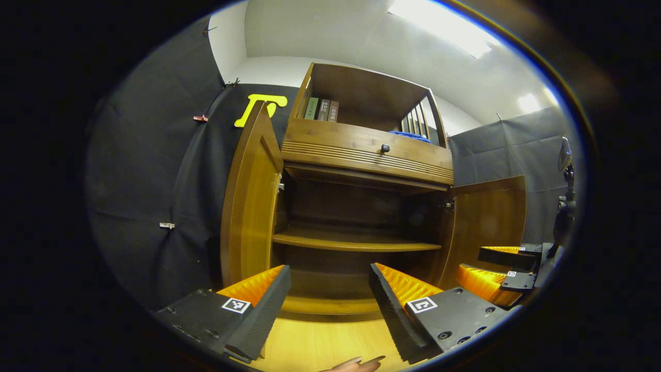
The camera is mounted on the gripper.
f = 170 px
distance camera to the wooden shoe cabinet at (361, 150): 43.8 cm.
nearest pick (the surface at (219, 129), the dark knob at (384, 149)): The dark knob at (384, 149).
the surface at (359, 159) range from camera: 43.1 cm.
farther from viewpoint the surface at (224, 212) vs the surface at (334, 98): The surface at (334, 98).
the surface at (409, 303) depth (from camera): 6.3 cm.
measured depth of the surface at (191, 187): 68.4 cm.
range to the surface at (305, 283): 63.6 cm.
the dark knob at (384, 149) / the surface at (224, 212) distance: 41.9 cm.
